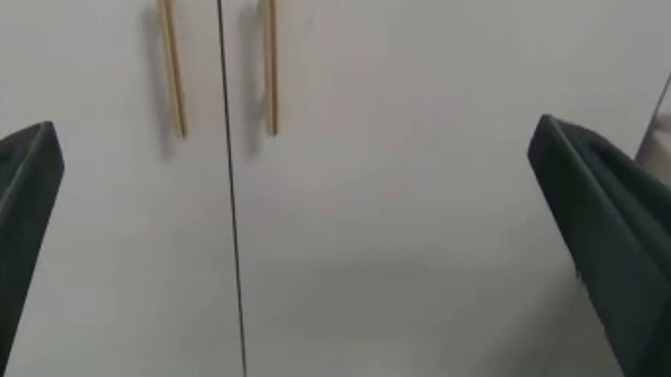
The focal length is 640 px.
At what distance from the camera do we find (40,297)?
2.262 feet

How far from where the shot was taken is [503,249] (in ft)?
2.393

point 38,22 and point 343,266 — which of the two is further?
point 343,266

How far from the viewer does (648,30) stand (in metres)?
0.569

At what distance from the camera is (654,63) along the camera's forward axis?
1.946 feet

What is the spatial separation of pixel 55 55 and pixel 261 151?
0.202 metres

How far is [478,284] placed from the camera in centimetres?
76.5

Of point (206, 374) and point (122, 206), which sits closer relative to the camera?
point (122, 206)

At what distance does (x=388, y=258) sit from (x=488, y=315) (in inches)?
6.74

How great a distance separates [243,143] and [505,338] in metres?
0.451

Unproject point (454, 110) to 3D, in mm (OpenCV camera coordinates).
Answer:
(106, -72, 597)

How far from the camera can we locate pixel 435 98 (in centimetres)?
58.4

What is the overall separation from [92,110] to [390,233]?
330mm

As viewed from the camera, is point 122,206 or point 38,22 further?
point 122,206

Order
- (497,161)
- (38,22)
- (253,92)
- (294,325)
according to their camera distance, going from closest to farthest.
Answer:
1. (38,22)
2. (253,92)
3. (497,161)
4. (294,325)

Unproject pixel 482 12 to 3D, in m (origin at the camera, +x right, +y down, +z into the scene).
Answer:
(0.117, -0.144, 0.534)

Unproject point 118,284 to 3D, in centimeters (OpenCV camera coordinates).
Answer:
(-24.3, 10.7, 69.4)

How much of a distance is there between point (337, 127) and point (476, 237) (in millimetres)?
219

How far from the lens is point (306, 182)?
632 mm

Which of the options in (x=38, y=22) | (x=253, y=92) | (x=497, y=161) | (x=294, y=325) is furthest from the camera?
(x=294, y=325)

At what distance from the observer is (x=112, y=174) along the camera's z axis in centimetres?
59.4

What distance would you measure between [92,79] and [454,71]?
312 mm

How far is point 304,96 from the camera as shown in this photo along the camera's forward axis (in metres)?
0.565
